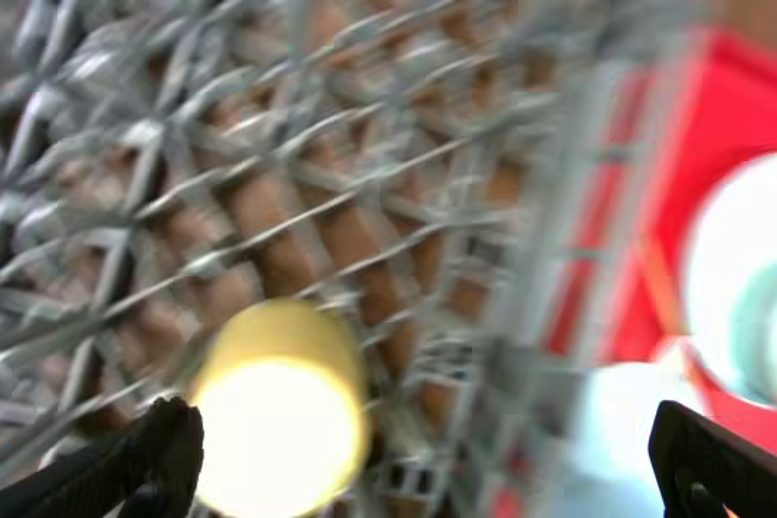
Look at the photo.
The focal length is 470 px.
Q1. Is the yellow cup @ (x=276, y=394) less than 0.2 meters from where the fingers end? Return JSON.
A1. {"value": true}

